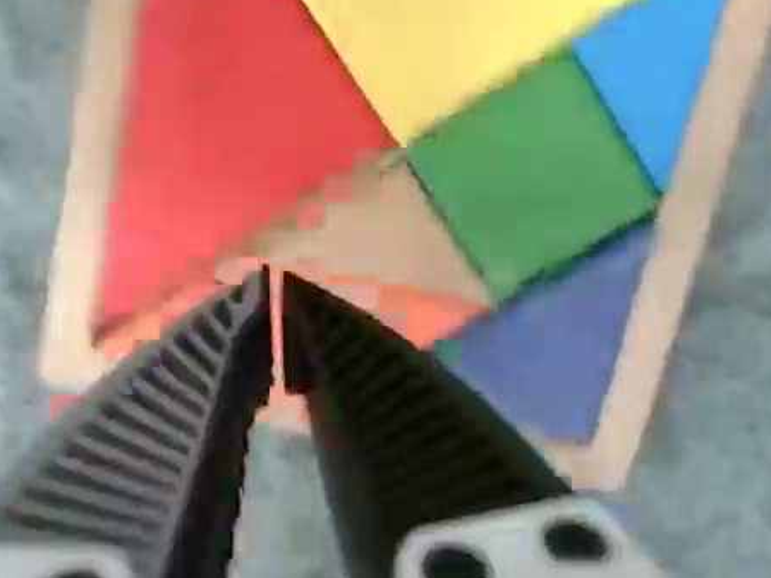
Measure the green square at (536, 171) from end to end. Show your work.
Actual span ≈ 3.5 cm
Edges: (450, 227), (612, 124)
Apparent span = √((612 - 450)² + (227 - 124)²) = 192 px
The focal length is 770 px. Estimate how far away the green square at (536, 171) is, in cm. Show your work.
Depth = focal length × actual span / apparent span = 770 × 3.5 / 192 = 14.0 cm
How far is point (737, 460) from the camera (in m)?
0.157
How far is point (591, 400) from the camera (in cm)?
15.4
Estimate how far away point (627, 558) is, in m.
0.072
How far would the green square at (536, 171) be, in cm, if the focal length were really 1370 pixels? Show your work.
Depth = focal length × actual span / apparent span = 1370 × 3.5 / 192 = 25.0 cm
